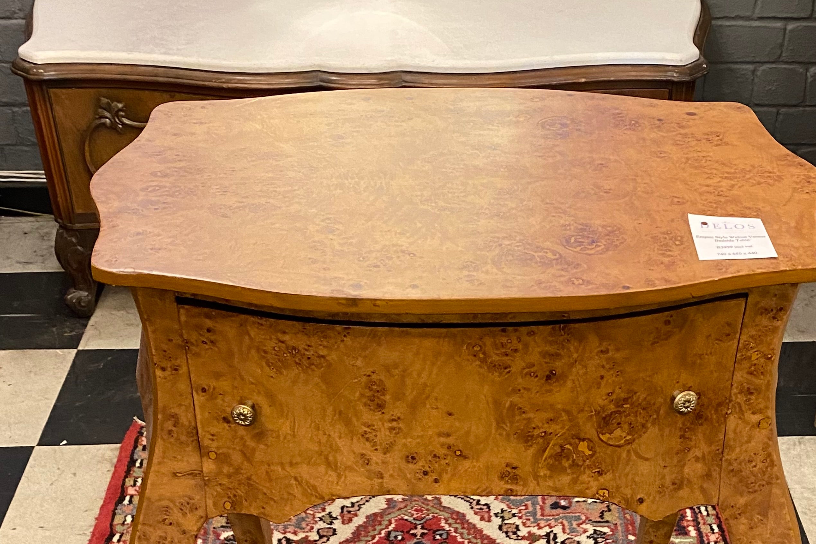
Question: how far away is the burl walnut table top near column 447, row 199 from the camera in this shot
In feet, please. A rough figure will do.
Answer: 6 feet

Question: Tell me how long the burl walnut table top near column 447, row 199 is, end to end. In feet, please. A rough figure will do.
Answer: 2 feet

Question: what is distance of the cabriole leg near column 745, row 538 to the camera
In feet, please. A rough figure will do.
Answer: 6 feet

